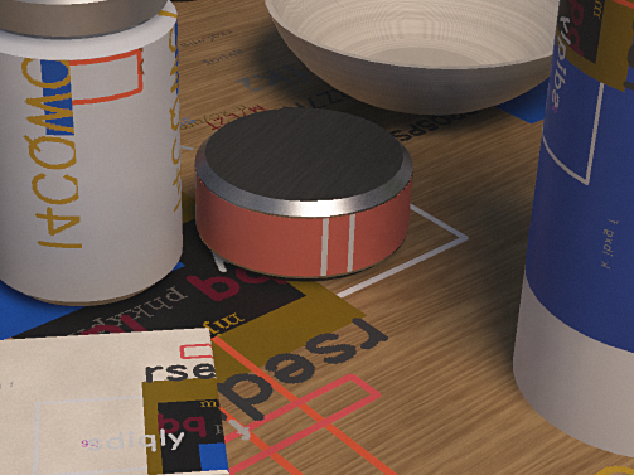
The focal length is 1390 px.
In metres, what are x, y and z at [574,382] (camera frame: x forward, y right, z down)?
(0.443, 0.082, 0.046)

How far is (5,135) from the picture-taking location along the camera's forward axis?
469 mm

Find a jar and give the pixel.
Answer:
[76,114]

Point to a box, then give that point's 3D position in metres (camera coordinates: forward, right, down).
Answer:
[64, 444], at (0.402, -0.073, 0.060)

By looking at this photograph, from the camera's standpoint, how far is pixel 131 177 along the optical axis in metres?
0.48

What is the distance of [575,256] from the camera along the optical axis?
0.42 metres

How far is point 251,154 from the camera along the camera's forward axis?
536mm

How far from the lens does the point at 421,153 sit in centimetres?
61.6

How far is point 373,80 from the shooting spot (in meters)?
0.60

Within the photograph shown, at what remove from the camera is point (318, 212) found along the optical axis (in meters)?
0.51

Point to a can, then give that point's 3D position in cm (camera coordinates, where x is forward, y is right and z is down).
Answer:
(303, 193), at (51.2, -0.5, -1.6)

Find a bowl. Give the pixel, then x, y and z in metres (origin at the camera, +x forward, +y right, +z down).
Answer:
[420,24], at (0.715, 0.053, -0.110)

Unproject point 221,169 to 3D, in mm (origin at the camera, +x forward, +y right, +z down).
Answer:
(525, -36, -26)

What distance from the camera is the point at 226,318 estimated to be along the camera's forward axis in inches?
19.81
